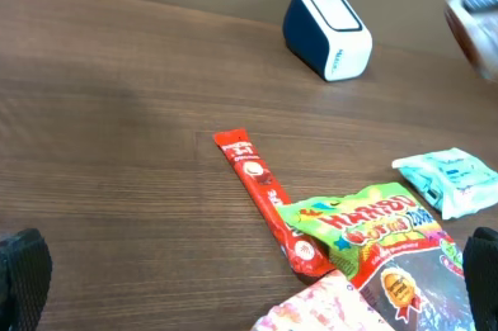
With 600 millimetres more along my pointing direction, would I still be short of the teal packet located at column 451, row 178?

no

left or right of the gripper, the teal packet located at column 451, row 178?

right

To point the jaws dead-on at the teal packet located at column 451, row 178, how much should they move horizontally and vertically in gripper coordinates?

right by 184 millimetres, then down by 166 millimetres

